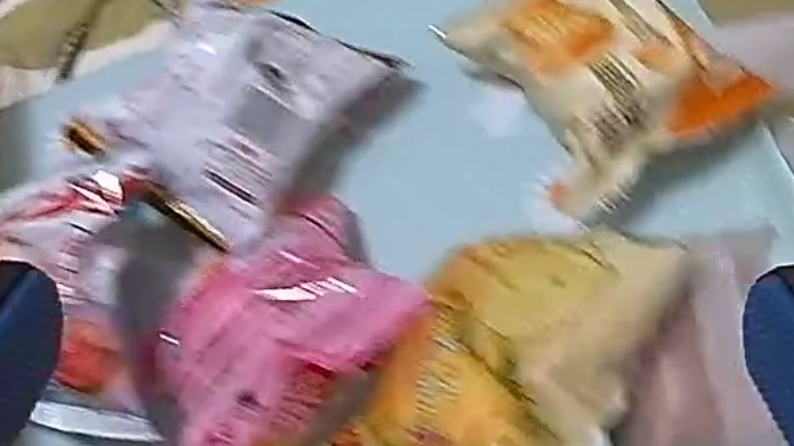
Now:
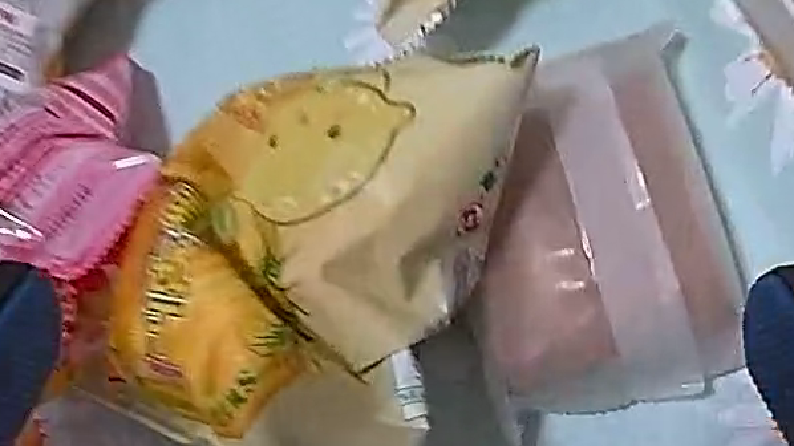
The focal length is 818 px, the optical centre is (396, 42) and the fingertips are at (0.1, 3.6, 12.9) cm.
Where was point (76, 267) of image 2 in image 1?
[349, 363]
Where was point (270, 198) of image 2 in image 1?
[505, 322]
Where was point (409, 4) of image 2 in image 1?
[591, 191]
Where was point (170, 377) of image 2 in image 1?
[433, 444]
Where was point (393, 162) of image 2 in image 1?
[602, 306]
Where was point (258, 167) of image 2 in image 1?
[495, 300]
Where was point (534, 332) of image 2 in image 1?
[664, 430]
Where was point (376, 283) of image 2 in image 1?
[582, 385]
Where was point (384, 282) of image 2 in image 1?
[587, 385]
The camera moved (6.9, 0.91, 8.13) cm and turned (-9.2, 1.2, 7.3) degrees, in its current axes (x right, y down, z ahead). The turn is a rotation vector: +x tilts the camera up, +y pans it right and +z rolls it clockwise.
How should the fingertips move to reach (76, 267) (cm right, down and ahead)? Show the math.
Match in image 1: (349, 363)
Lens distortion: too large to triangulate
Estimated depth ~ 19.3 cm
Right of the camera ~ -8.2 cm
Down from the camera ~ 5.8 cm
From the fingertips = (right, down, depth) - fingertips = (-8.2, 5.8, 19.3) - (0.1, 3.6, 12.9) = (-8.3, 2.2, 6.4) cm
Is that point where the fingertips would close? no
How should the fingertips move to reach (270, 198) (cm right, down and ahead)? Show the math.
Match in image 1: (505, 322)
Lens distortion: small
With the camera's turn undone = (505, 322) rotated by (9.2, -1.2, -7.3) degrees = (509, 167)
Parallax in x = 509 - 270 = 239 px
Pixels from centre = 509 - 396 = 113 px
Depth = (focal length * move right - pixels from centre * move ahead) / parallax = (818 * 6.9 - 113 * 8.13) / 239 = (5644.2 - 918.69) / 239 = 4725.51 / 239 = 19.8 cm
Right of the camera = (x - centre x) * depth / focal length = (270 - 396) * 19.8 / 818 = -3.0 cm
Down from the camera = (y - centre y) * depth / focal length = (198 - 42) * 19.8 / 818 = 3.8 cm
From the fingertips = (right, down, depth) - fingertips = (-3.0, 3.8, 19.8) - (0.1, 3.6, 12.9) = (-3.1, 0.2, 6.9) cm
Is that point where the fingertips would close? no
